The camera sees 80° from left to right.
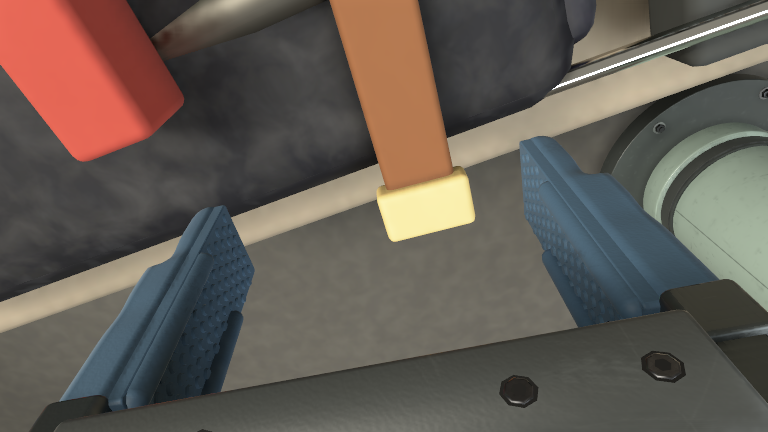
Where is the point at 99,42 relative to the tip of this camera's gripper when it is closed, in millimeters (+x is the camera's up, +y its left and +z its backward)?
(103, 170, -126)

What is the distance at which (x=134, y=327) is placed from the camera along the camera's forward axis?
0.103 metres

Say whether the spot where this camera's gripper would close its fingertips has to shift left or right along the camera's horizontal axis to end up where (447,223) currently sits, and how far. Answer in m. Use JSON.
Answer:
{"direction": "right", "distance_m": 0.058}

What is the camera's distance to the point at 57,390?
1.365 metres

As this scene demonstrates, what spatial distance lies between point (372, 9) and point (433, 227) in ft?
0.604

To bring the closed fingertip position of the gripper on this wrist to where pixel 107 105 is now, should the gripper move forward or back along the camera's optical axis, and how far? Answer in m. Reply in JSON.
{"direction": "forward", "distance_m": 0.136}

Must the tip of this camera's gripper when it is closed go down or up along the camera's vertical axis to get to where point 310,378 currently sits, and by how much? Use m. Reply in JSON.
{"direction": "down", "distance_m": 0.026}

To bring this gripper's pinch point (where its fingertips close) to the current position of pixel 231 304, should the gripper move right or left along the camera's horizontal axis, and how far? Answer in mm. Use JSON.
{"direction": "left", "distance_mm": 44}

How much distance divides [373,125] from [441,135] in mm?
56

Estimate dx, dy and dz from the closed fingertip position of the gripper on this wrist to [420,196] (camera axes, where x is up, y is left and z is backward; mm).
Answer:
(14, -33, -238)

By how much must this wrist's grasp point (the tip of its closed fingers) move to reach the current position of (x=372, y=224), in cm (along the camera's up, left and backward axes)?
(-2.3, 2.6, -97.0)

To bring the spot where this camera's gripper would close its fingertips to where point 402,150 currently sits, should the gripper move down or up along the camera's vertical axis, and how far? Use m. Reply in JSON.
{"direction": "up", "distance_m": 0.051}

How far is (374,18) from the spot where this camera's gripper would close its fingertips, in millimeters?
220

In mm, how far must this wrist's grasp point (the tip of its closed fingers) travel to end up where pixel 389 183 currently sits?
241

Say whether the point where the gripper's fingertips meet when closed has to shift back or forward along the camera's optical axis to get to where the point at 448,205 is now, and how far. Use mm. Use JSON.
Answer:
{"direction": "forward", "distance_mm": 244}

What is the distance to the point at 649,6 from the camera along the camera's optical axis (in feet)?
1.459

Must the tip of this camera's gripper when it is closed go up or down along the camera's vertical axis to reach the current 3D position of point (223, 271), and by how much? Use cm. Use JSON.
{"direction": "down", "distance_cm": 1.9}

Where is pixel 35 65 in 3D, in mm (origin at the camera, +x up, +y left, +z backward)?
(90, 207, -275)

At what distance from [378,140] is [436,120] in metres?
0.049

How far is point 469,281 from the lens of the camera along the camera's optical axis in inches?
48.46
